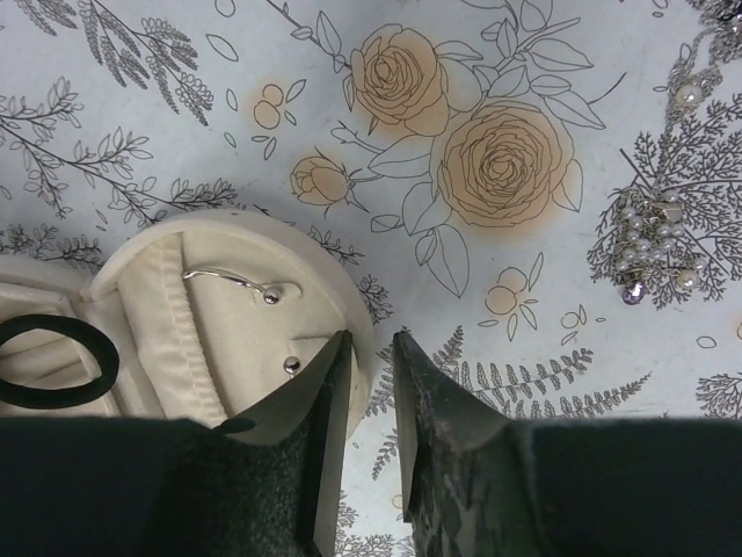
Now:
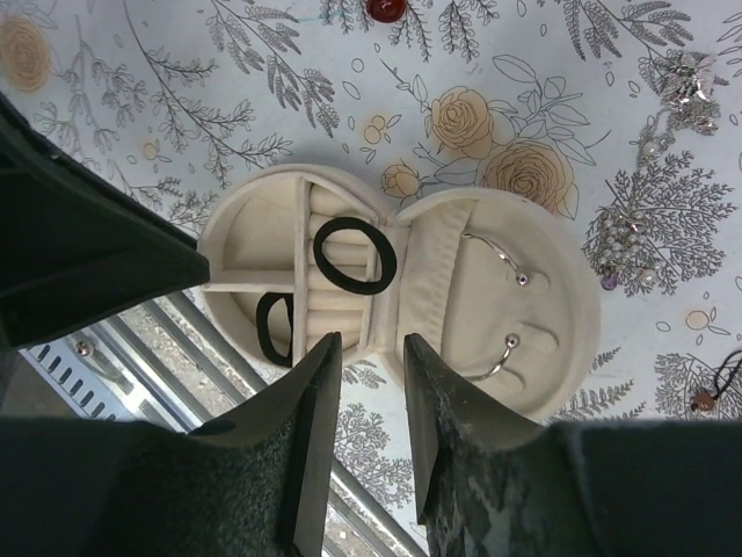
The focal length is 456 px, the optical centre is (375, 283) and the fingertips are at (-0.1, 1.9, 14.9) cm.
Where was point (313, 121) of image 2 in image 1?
[173, 102]
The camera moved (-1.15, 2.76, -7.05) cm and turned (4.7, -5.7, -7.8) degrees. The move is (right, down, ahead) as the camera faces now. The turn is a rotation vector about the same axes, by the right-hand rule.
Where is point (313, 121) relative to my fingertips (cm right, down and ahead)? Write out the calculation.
In image 1: (173, 102)
Lens distortion: small
Corrected for the turn = (173, 102) rotated by (-4.7, 5.7, 7.8) degrees = (252, 128)
Shift in x = 252 − 313 = -61 px
Pixels from centre = 252 − 375 = -123 px
Depth = (focal length × move right − pixels from centre × move ahead) ÷ shift = (456 × (-1.15) − (-123) × (-7.05)) ÷ (-61) = (-524.4 − 867.15) ÷ (-61) = -1391.55 ÷ (-61) = 22.8 cm
Right of the camera = (x − centre x) × depth ÷ focal length = (313 − 375) × 22.8 ÷ 456 = -3.1 cm
Down from the camera = (y − centre y) × depth ÷ focal length = (121 − 283) × 22.8 ÷ 456 = -8.1 cm
From the fingertips = (right, down, depth) − fingertips = (-3.1, -8.1, 22.8) − (-0.1, 1.9, 14.9) = (-3.0, -10.0, 7.9) cm
If I closed now, would that point be between the fingertips? no
